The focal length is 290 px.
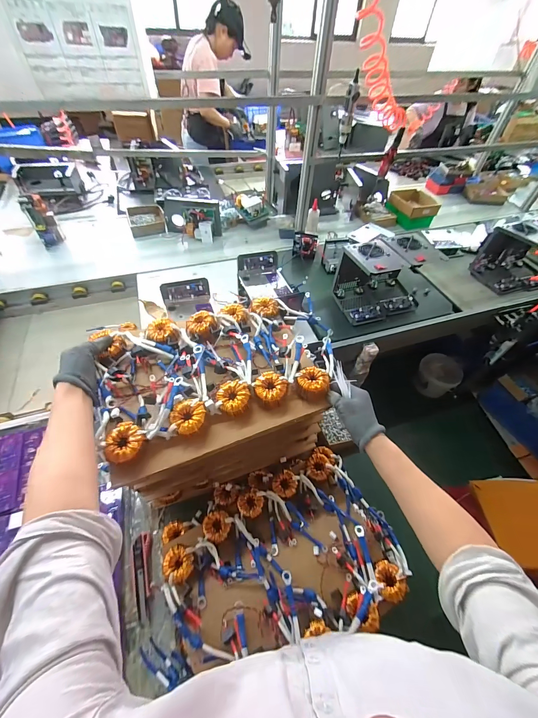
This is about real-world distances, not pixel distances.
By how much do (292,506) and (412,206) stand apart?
1.53 metres

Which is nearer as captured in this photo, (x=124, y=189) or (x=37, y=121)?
(x=124, y=189)

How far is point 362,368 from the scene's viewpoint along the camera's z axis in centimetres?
110.6

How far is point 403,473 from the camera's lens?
445 millimetres

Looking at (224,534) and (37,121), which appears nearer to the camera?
(224,534)

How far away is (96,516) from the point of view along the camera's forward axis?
1.054 feet

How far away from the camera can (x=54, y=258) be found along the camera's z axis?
1.45 metres

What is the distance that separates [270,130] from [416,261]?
1.02 m

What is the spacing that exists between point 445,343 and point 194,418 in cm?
174.0

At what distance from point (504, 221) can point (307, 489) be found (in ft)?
5.41

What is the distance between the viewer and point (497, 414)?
160.9 centimetres

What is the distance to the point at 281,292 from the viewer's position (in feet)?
3.30

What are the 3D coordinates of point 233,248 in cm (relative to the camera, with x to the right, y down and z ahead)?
(-17.1, -53.0, 138.5)

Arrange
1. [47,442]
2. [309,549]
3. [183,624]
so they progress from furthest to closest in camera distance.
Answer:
[309,549] > [183,624] > [47,442]

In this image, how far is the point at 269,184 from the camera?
1.55 metres

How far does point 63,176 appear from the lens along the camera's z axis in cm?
147.4

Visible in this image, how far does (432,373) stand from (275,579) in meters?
1.60

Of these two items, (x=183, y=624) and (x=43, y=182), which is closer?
(x=183, y=624)

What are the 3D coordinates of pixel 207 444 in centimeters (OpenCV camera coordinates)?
(-10.5, 14.5, 48.6)

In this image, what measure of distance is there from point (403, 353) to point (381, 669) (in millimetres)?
1853

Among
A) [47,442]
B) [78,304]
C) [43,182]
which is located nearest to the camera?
[47,442]

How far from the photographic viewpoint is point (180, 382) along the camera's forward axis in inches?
20.06

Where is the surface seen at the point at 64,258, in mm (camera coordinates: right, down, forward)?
(-1034, -505, 1452)
